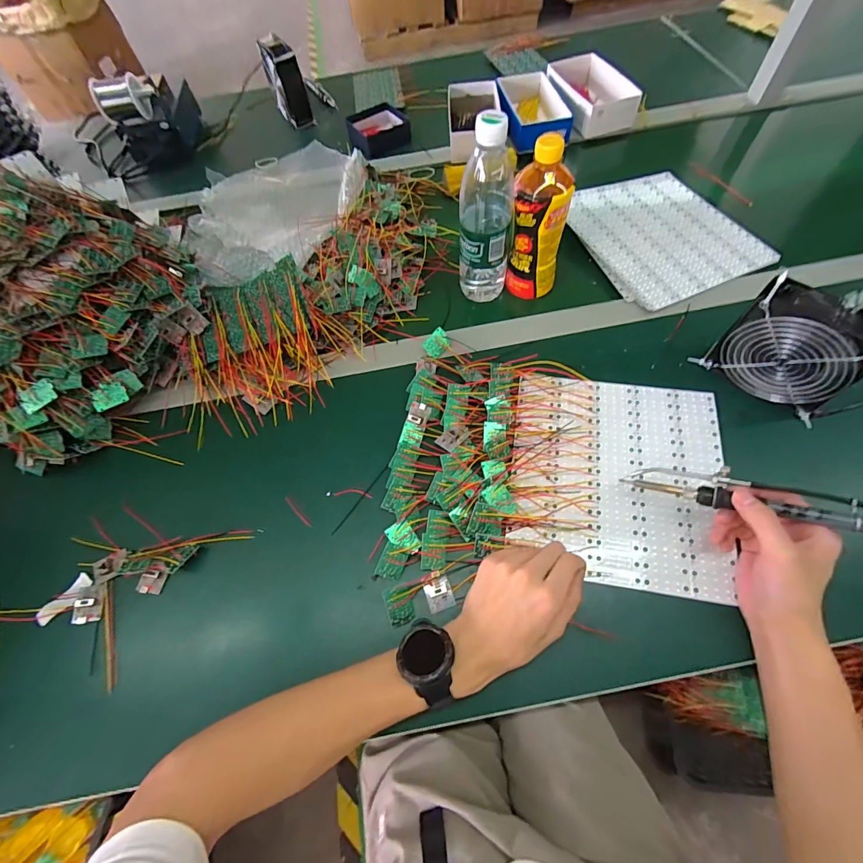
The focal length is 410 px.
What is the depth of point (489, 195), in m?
0.473
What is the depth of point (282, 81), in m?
0.809
